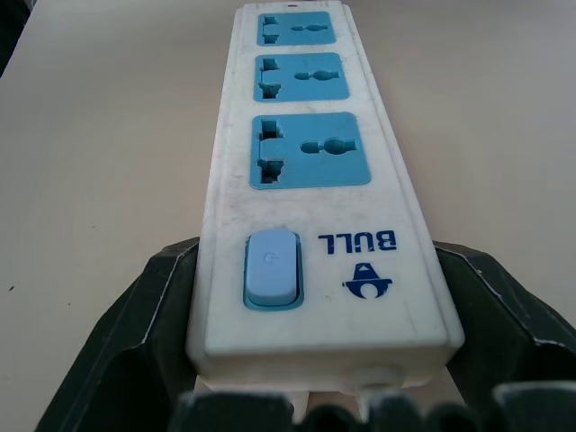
Question: Would you say the spot at x=277, y=149 lies more than 5 cm from where the camera is?
a) No
b) Yes
Answer: b

Question: Depth estimate for the power strip seen at x=305, y=180, please.
a) 9.1 cm
b) 0.9 cm
c) 2.0 cm
d) 4.2 cm
Answer: a

Question: does the camera sit more than 4 cm from the spot at x=243, y=311
a) Yes
b) No
Answer: a

Question: What's the camera depth reading for the spot at x=368, y=264?
a) 3.2 cm
b) 7.6 cm
c) 4.9 cm
Answer: b

Question: What's the z-distance of the spot at x=419, y=253 from the camera?
a) 12.7 cm
b) 7.6 cm
Answer: b

Question: What's the straight distance from the spot at x=243, y=311 over to the spot at x=277, y=149?
a) 4.8 cm
b) 21.8 cm
c) 2.2 cm
d) 10.2 cm
Answer: a

Question: Report the depth value at the spot at x=393, y=296.
a) 4.2 cm
b) 7.2 cm
Answer: b

Question: What distance separates the spot at x=232, y=57 from the camera?
a) 6.3 cm
b) 13.5 cm
Answer: b

